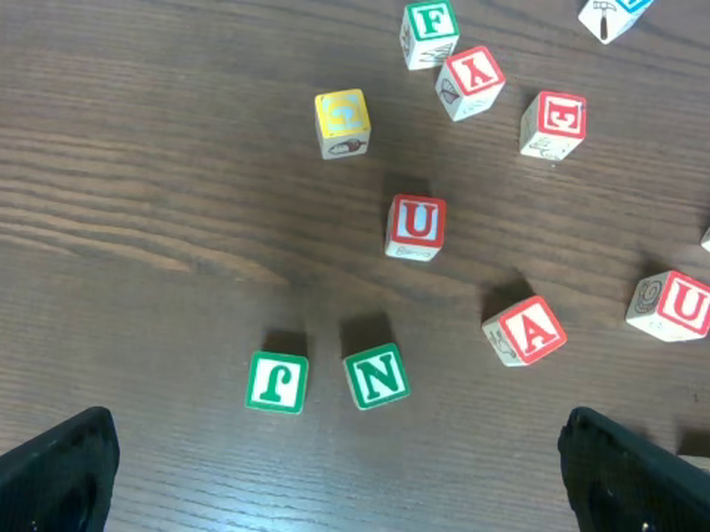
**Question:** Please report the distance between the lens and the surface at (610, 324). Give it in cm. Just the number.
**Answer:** 30.5

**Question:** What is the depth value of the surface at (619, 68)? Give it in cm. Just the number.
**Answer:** 35.2

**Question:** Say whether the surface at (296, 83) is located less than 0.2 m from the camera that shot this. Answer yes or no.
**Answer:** No.

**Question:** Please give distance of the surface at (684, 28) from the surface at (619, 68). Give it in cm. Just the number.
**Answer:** 6.4

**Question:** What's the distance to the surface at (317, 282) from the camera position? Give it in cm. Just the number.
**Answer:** 29.9

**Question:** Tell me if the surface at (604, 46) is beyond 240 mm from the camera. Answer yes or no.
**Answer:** Yes.

